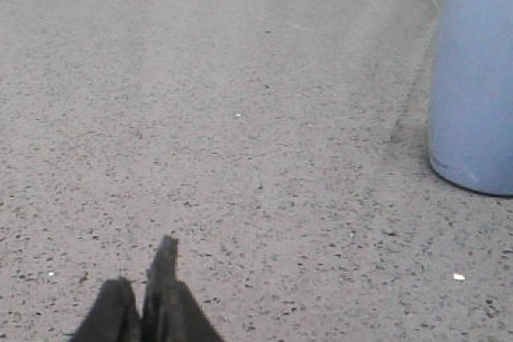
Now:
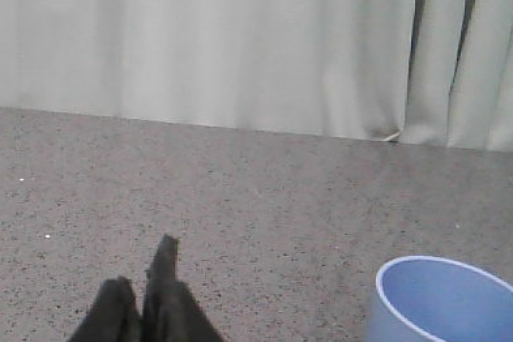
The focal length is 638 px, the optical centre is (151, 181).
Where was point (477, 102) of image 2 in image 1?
out of view
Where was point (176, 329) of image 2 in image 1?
on the gripper
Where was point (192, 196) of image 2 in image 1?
[230, 30]
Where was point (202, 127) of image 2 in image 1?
out of view
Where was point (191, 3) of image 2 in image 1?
out of view
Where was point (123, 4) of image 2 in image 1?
out of view
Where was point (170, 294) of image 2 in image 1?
on the gripper
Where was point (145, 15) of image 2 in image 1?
out of view
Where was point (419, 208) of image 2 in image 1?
hidden
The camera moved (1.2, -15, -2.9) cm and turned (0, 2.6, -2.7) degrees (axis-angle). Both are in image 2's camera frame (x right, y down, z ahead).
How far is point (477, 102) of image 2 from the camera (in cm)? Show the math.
In image 1: out of view, so can't triangulate
Estimated depth ~ 76.5 cm
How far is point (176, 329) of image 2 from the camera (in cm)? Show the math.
In image 1: it moves with the camera, so can't triangulate
Estimated depth ~ 9.8 cm
